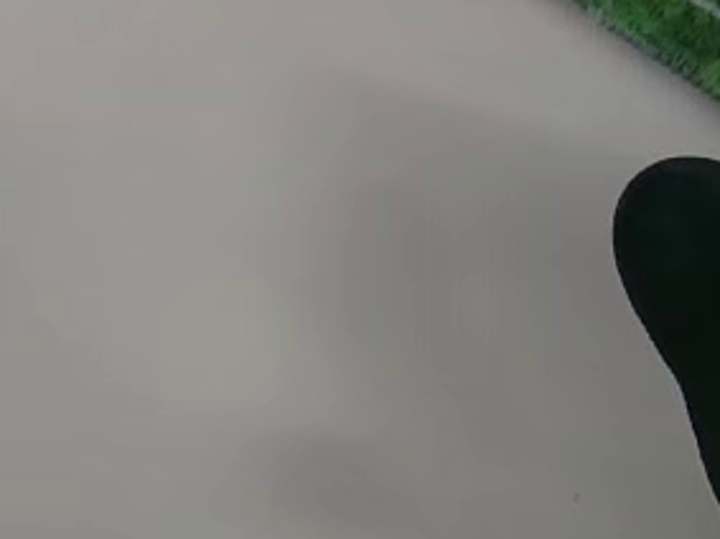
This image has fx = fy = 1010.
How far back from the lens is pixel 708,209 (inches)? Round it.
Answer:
4 in.
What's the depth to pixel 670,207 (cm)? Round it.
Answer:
Close to 10 cm.
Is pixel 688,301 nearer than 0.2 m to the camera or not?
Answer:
Yes
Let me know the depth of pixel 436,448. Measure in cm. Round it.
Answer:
Depth: 14 cm.
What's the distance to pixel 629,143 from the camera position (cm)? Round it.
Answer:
That's 16 cm.
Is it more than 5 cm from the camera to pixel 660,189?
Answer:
Yes
